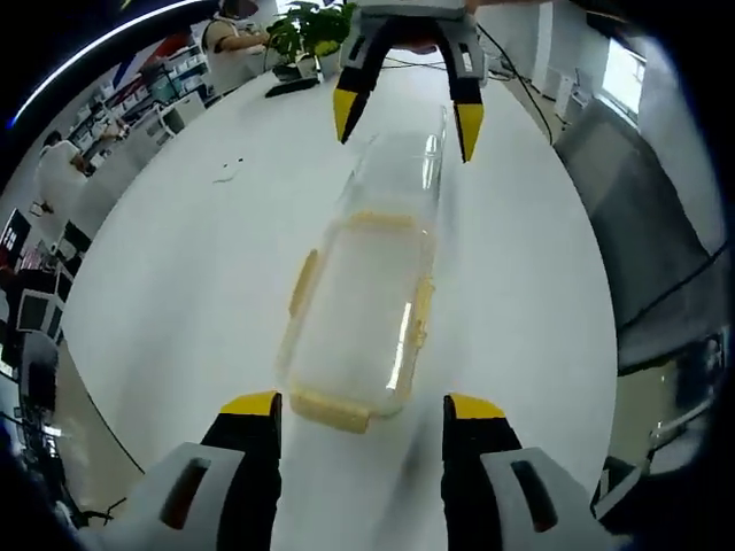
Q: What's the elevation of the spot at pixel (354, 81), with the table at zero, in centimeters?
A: It's 14.0 cm up.
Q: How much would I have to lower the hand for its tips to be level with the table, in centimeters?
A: The tips are 6.1 cm up.
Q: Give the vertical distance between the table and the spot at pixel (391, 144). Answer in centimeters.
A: It's 0.0 cm up.
